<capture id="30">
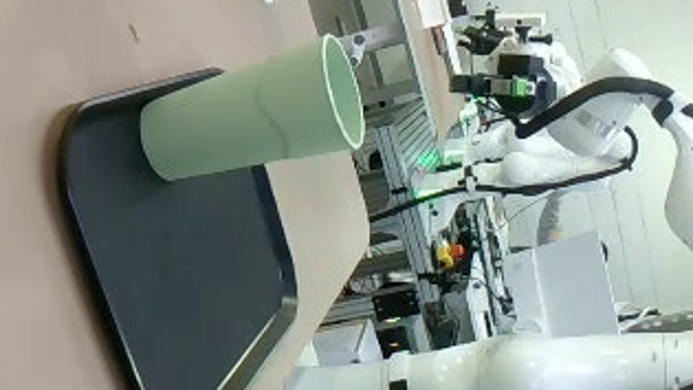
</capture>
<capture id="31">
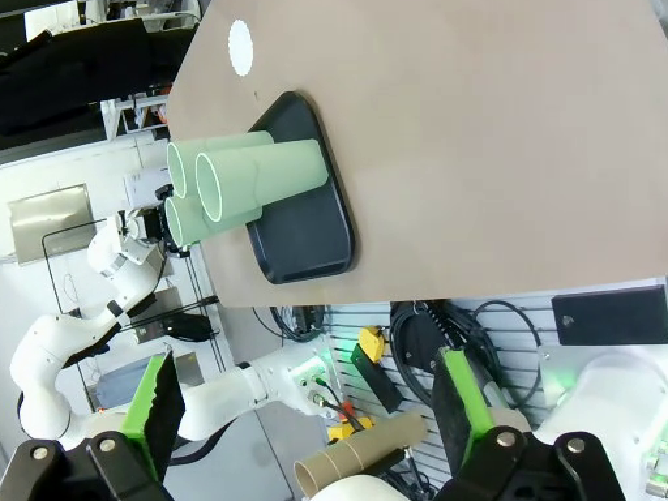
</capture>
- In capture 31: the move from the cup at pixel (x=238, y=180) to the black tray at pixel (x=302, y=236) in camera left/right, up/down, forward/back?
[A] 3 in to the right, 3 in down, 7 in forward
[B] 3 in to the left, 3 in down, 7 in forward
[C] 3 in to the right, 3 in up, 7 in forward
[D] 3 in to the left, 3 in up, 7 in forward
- [A]
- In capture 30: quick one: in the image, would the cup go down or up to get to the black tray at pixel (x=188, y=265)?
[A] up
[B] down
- [B]
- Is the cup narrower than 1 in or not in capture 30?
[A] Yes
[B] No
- [B]
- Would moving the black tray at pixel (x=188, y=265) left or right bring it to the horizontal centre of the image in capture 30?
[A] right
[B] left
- [A]
